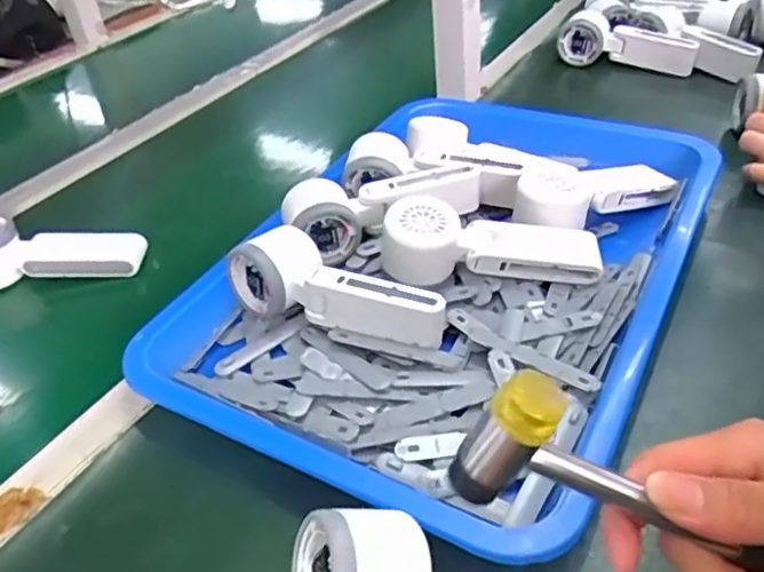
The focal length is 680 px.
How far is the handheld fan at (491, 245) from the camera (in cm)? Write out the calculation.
Opposite edges: (382, 242), (598, 242)
True size ≈ 16.6 cm
Apparent size = 598 − 382 = 216 px
Distance = focal length × true size ÷ apparent size = 680 × 16.6 ÷ 216 = 52.3 cm
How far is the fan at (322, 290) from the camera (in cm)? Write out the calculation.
Opposite edges: (228, 261), (446, 304)
True size ≈ 16.1 cm
Apparent size = √((446 − 228)² + (304 − 261)²) = 222 px
Distance = focal length × true size ÷ apparent size = 680 × 16.1 ÷ 222 = 49.3 cm
